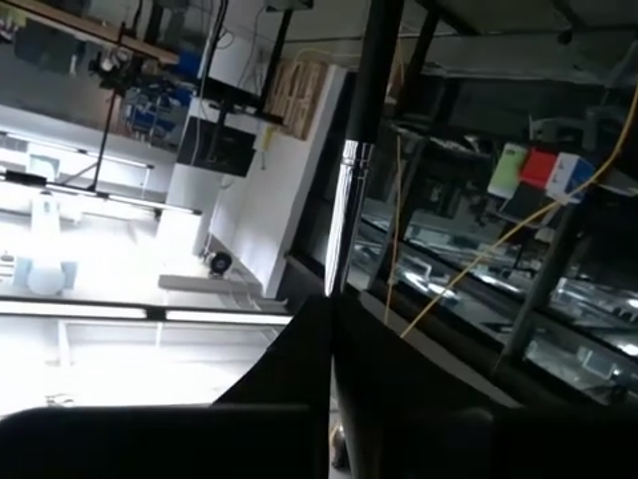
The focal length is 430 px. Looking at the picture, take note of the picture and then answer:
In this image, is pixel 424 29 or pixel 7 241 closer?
pixel 424 29

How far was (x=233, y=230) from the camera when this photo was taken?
6085 millimetres

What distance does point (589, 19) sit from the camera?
2.265 metres

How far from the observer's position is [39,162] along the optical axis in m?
3.524

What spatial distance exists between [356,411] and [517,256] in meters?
3.697

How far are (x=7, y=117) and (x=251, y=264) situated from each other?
10.651ft

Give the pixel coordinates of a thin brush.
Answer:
(340,233)

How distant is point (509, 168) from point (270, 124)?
6.246 ft

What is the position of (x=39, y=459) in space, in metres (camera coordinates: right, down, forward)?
(-0.023, 0.018, 0.035)

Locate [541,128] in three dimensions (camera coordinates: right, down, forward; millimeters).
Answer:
(1370, -684, 2707)

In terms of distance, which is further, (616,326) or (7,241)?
(7,241)

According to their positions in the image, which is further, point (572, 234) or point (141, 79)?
point (572, 234)

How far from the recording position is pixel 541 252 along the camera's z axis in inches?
129.68

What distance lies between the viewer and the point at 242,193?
19.740 ft

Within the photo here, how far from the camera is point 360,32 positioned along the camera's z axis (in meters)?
3.758

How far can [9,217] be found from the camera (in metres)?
4.498

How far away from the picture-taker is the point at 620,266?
2.917m

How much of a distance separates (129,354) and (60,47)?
7.750 ft
